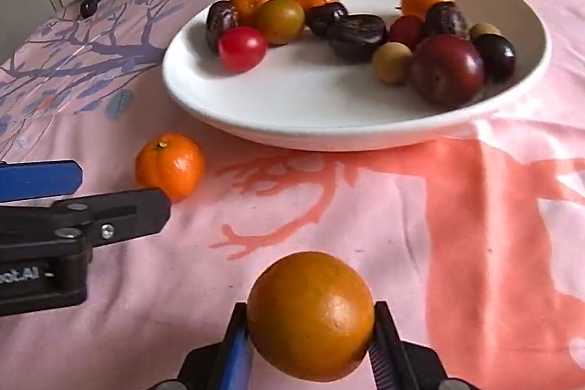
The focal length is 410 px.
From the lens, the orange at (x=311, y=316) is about 101 mm away.
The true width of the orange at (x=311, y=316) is 35 mm.
